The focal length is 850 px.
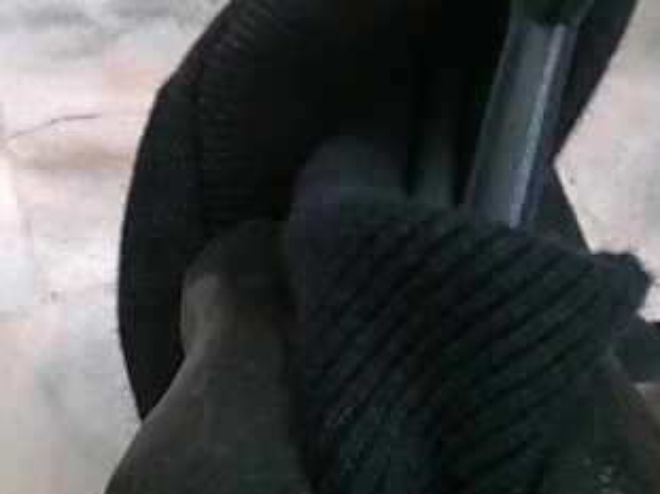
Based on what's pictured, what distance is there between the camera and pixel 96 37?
95.6cm

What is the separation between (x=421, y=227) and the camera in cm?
5.8

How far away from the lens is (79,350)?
0.796 metres

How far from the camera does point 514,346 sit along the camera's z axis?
2.19 inches

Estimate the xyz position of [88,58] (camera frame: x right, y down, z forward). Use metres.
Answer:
(-0.269, -0.210, 0.941)

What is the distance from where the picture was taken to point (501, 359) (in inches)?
2.19

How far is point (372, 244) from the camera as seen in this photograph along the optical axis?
0.059 metres

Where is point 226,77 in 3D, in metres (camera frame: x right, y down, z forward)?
(-0.011, -0.019, 0.093)

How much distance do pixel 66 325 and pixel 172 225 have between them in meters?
0.737

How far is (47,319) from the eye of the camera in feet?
2.640

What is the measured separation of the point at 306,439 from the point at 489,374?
13 millimetres

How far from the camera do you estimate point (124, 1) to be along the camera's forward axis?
985 millimetres

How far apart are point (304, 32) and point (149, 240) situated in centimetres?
3.9

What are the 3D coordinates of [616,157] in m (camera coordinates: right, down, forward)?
(0.330, -0.102, 0.986)

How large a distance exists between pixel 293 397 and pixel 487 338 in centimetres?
1.5

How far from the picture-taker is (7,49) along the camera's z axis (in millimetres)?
930
